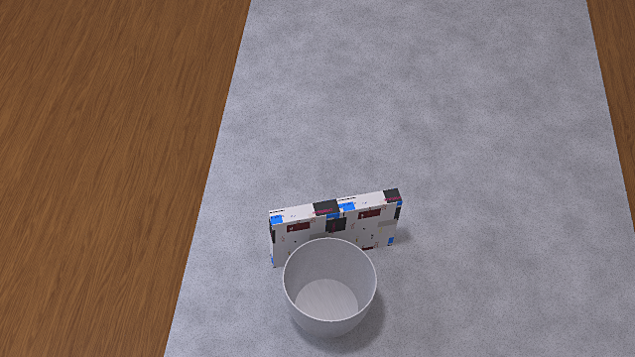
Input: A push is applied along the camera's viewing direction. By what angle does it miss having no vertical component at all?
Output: approximately 53 deg
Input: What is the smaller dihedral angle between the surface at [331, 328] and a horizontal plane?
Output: approximately 85 deg
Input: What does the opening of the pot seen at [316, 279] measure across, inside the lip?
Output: approximately 14 cm
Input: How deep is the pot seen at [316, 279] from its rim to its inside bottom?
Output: approximately 10 cm
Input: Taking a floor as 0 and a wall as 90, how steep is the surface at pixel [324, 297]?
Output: approximately 0 deg
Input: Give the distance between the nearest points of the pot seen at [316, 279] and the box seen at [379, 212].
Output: approximately 2 cm
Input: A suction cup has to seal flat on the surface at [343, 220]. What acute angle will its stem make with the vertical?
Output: approximately 90 deg
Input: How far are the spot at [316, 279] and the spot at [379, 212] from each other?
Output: approximately 16 cm
